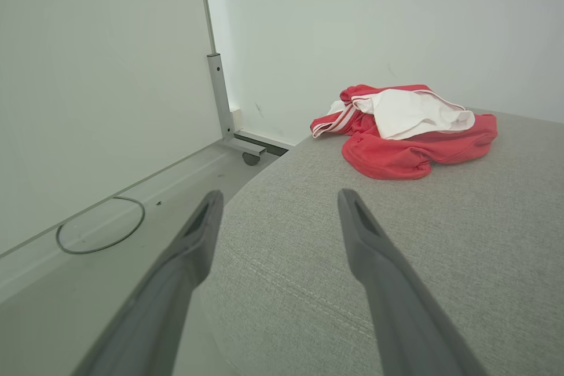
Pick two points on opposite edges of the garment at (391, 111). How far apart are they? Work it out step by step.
Real span ≈ 20.5 cm
Edge pixels: (329, 111), (472, 113)
Span in pixels = √((472 - 329)² + (113 - 111)²) = 143 px
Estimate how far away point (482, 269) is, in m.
0.227
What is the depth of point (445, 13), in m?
0.590
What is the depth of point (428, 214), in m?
0.277
